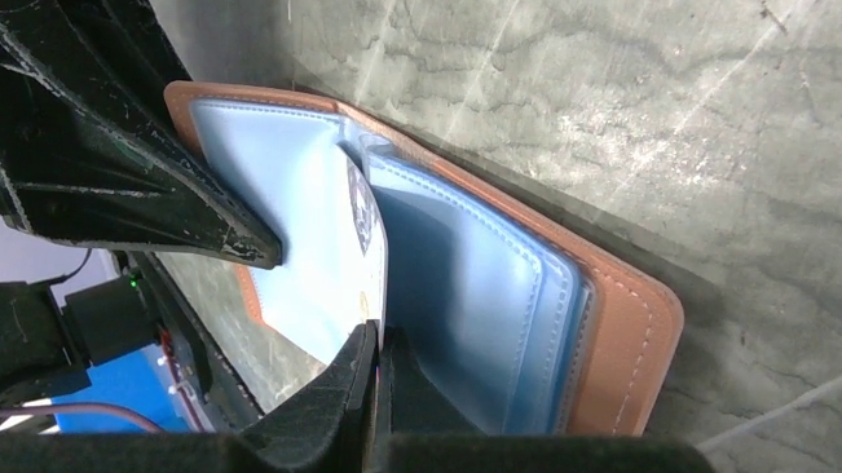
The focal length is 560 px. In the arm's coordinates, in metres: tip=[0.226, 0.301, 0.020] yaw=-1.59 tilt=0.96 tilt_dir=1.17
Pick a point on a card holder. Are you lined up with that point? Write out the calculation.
Card holder: pixel (621, 330)
Spot straight below the gripper: (418, 320)
Error right in the image ≈ 0.059 m
Error up in the image ≈ 0.035 m
Image right, in the arm's axes = (cos(yaw), sin(yaw)) = (cos(-1.59), sin(-1.59)) = (-0.019, -1.000)
Image up, in the arm's axes = (-sin(yaw), cos(yaw)) = (1.000, -0.019)
Move = error right × image right + error up × image up = 0.059 × (-0.019, -1.000) + 0.035 × (1.000, -0.019) = (0.034, -0.060) m
Goal = tip + move = (0.226, 0.301) + (0.034, -0.060) = (0.260, 0.241) m
Length of the move = √(0.034² + (-0.060)²) = 0.069 m
Lined up (within 0.02 m)? 0.069 ≥ 0.02, so no
